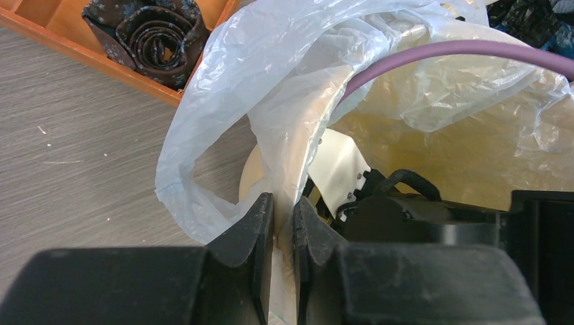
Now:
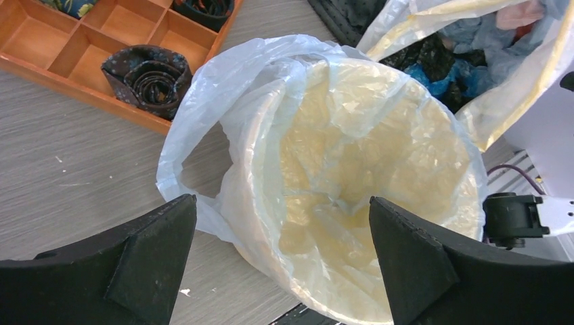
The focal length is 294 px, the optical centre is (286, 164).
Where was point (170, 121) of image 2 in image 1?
[176, 93]
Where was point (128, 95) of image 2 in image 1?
[122, 55]
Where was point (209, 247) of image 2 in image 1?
hidden
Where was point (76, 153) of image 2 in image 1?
[62, 123]
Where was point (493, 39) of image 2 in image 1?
out of view
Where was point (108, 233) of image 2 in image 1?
on the gripper
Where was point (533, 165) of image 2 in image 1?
out of view
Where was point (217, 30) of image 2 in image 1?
out of view
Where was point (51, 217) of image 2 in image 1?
[35, 201]
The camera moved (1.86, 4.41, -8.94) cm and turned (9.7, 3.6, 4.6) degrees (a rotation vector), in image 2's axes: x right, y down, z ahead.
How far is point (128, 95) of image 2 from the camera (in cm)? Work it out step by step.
Match in image 1: (122, 55)
Lens distortion: small
Corrected for the turn = (122, 55) rotated by (-9.7, -3.6, -4.6) degrees = (98, 120)
Parallax in x = 98 - 128 = -30 px
Pixels from centre = 98 - 286 = -188 px
Depth = (focal length × move right - pixels from centre × move ahead) / parallax = (294 × 1.86 - (-188) × (-8.94)) / (-30) = (546.84 - 1680.72) / (-30) = -1133.88 / (-30) = 37.8 cm
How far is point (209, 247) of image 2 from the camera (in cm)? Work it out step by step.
Match in image 1: hidden, so can't triangulate
Depth ≈ 42.6 cm
